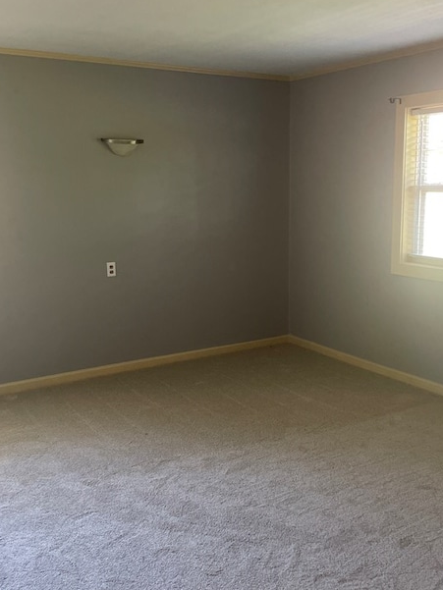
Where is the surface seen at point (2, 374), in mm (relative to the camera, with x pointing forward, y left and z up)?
(4381, 1518, -553)

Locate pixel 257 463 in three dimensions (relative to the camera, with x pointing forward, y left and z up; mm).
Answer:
(3235, -191, -884)

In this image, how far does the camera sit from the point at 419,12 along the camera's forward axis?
309 centimetres

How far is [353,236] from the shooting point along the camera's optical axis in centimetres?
478

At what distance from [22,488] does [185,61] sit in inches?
119

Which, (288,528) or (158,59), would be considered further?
(158,59)

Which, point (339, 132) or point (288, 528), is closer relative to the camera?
point (288, 528)

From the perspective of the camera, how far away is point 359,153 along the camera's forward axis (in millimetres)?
4608

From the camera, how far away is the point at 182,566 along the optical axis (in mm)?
2389

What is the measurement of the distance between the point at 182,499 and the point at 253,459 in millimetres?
527

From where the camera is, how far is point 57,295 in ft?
14.7

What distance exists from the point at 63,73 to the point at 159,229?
4.22 ft

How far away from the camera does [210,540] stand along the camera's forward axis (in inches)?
101

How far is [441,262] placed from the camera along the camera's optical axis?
4145 millimetres

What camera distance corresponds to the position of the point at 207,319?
5159 millimetres

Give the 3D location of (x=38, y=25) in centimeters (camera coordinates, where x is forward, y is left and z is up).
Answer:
(340, 98, 146)

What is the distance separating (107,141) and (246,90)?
1301 mm

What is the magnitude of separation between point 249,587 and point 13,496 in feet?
4.29

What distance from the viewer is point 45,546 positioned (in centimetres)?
256

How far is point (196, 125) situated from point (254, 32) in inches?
54.7

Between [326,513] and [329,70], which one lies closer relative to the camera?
[326,513]
